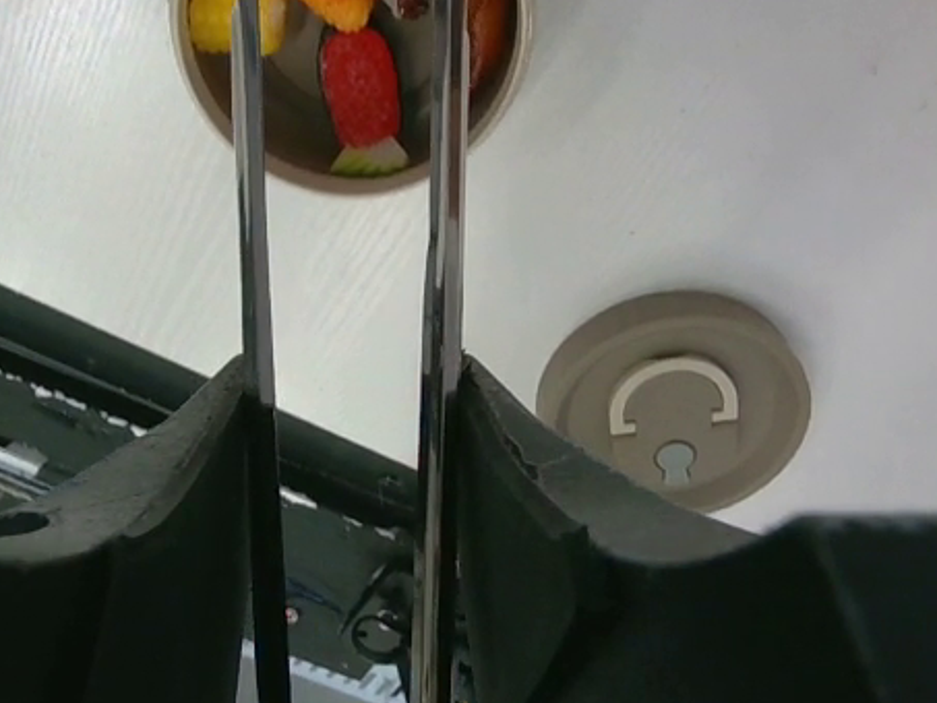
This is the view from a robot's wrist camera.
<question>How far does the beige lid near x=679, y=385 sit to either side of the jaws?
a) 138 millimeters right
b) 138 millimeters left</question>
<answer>a</answer>
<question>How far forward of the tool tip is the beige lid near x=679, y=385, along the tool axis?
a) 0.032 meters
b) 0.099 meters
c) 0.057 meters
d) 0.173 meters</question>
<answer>b</answer>
